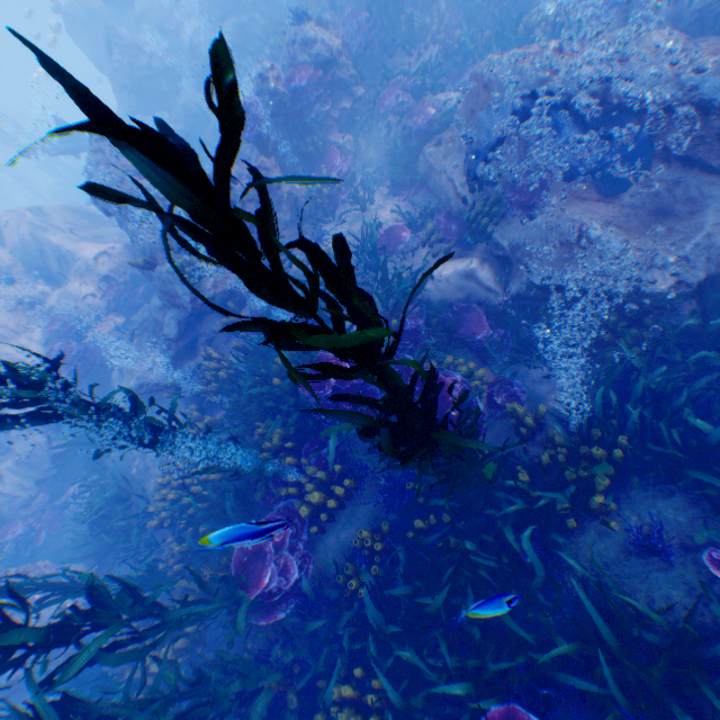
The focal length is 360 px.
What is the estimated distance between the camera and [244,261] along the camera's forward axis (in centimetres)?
162

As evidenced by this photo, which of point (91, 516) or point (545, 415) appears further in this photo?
point (91, 516)

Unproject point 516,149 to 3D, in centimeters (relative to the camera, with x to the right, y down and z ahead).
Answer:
(322, -433, 739)

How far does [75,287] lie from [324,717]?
43.7 ft

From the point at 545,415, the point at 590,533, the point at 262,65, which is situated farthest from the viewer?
the point at 262,65

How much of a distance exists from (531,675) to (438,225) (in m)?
8.37

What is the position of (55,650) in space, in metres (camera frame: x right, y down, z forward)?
(-6.91, 6.61, 8.18)

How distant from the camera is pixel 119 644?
4.28 meters

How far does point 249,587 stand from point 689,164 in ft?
32.1

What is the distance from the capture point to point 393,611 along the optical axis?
5.23 metres

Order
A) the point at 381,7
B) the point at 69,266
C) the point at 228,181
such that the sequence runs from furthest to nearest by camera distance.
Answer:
the point at 69,266
the point at 381,7
the point at 228,181

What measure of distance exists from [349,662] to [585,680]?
9.67 ft

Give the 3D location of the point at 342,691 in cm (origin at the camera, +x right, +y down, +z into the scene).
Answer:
(-23, 433, 471)

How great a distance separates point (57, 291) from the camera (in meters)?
12.3

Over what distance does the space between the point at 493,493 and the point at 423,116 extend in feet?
31.0

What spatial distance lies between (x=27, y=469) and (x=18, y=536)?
193cm

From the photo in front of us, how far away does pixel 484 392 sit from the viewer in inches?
276

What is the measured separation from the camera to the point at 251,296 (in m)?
9.46

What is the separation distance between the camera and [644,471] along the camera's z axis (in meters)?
5.09

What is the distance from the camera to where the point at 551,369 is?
681cm

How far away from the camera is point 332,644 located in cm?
526

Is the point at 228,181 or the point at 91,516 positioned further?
the point at 91,516

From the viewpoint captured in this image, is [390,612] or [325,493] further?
[325,493]
